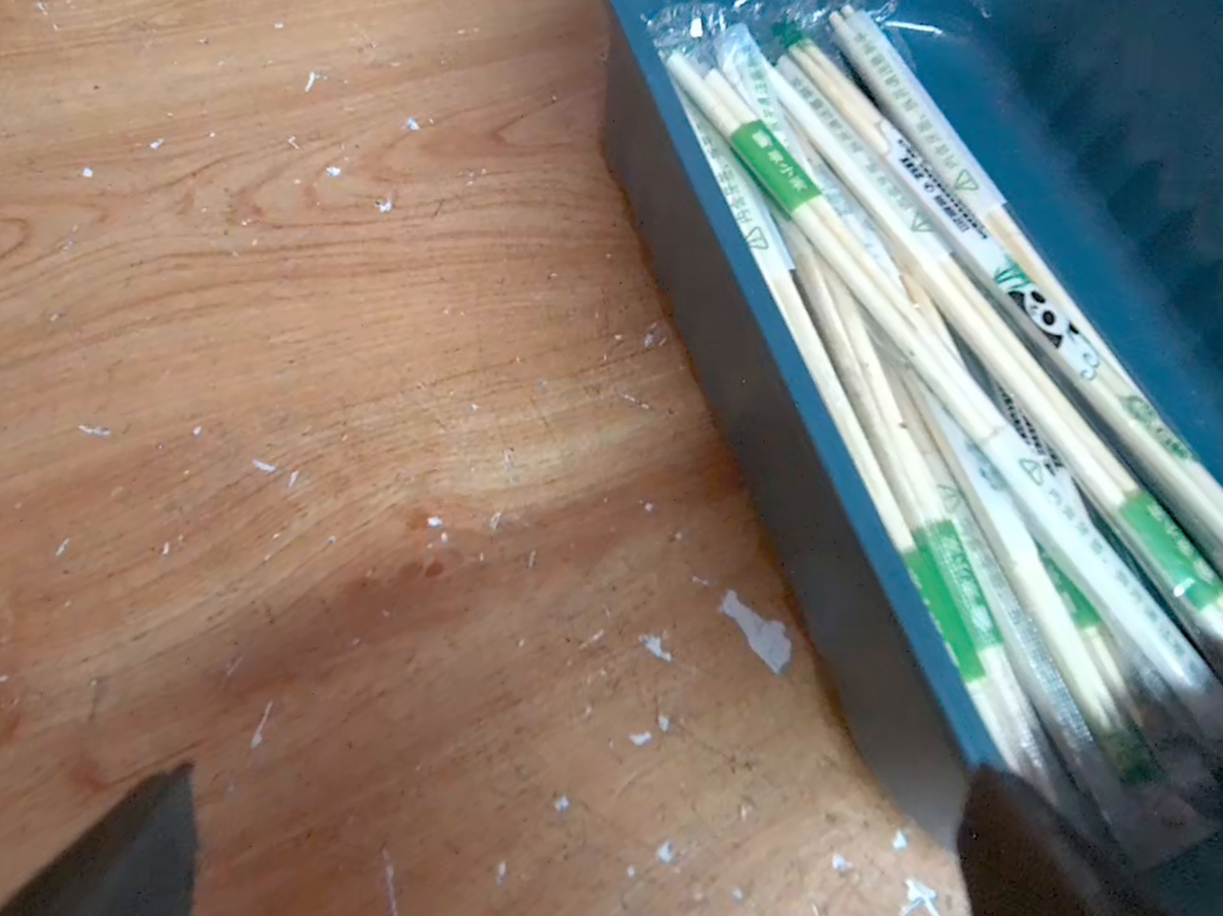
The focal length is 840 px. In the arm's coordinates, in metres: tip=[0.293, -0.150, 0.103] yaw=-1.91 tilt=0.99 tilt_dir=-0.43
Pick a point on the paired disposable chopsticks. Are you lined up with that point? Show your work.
Paired disposable chopsticks: pixel (983, 414)
Spot straight below the gripper: (515, 828)
Gap right in the image ≈ 0.114 m
Gap up in the image ≈ 0.084 m
Image right, in the arm's axes = (cos(yaw), sin(yaw)) = (cos(-1.91), sin(-1.91)) = (-0.333, -0.943)
Image up, in the arm's axes = (-sin(yaw), cos(yaw)) = (0.943, -0.333)
Move = gap right · image right + gap up · image up = 0.114 · (-0.333, -0.943) + 0.084 · (0.943, -0.333) = (0.041, -0.135) m
Goal = tip + move = (0.293, -0.150) + (0.041, -0.135) = (0.334, -0.285) m
Length of the move = √(0.041² + (-0.135)²) = 0.141 m
Lined up (within 0.02 m)? 0.141 ≥ 0.02, so no
